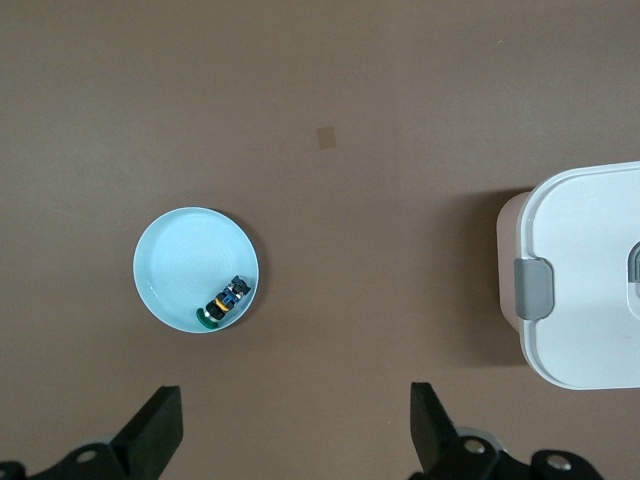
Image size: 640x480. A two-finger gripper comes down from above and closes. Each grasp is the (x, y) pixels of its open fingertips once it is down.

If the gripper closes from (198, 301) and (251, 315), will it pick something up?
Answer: Yes

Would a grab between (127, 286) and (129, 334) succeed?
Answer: No

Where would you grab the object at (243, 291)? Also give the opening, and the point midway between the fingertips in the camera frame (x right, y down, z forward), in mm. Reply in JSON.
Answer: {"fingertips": [[209, 292], [229, 331]], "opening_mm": 64, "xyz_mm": [-153, 100, 570]}

